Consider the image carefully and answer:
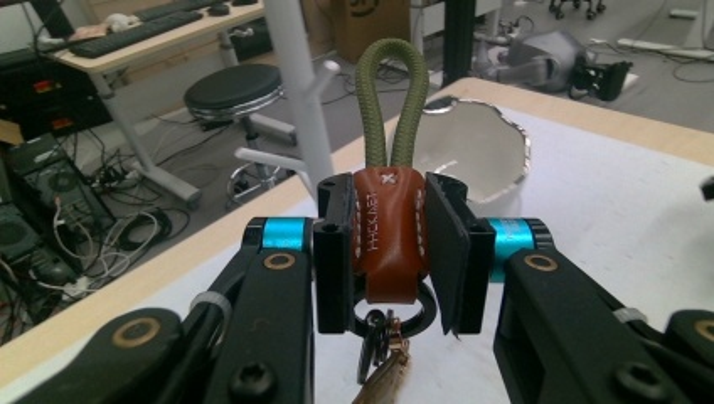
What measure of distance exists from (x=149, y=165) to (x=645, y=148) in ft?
5.657

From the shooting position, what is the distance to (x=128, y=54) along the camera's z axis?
1095 mm

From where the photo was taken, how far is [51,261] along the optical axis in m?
1.167

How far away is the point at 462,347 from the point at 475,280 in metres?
0.233

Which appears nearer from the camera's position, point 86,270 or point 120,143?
point 86,270

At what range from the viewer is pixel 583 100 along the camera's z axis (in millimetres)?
1814

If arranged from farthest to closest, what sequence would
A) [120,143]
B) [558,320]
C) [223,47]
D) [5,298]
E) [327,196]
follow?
[120,143]
[223,47]
[5,298]
[327,196]
[558,320]

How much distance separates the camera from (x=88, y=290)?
119.9 cm

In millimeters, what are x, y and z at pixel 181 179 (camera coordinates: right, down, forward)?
(-752, -98, 1555)

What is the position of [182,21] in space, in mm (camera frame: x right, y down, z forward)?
(-606, -629, 1260)

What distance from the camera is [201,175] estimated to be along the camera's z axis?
1.683 m

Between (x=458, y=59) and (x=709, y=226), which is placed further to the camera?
(x=458, y=59)

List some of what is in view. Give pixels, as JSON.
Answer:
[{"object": "key ring", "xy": [388, 231]}]

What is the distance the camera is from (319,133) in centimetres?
23.7

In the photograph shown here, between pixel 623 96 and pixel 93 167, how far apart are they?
2585 millimetres

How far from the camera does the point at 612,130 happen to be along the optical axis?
503mm

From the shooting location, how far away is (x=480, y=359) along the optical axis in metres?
0.276

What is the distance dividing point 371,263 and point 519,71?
6.743 feet
